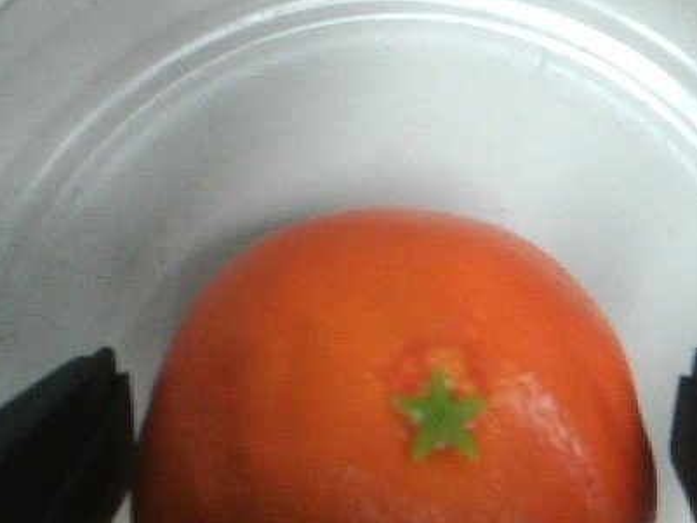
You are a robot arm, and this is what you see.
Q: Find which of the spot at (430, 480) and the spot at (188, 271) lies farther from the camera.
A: the spot at (188, 271)
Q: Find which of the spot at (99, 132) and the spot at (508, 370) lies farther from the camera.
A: the spot at (99, 132)
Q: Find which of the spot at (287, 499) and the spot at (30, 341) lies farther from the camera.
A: the spot at (30, 341)
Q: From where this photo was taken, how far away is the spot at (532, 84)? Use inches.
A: 6.5 inches
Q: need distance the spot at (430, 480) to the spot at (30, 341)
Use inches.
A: 3.2 inches
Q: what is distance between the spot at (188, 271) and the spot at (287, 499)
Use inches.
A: 2.6 inches
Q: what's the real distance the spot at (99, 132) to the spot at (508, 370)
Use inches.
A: 3.6 inches
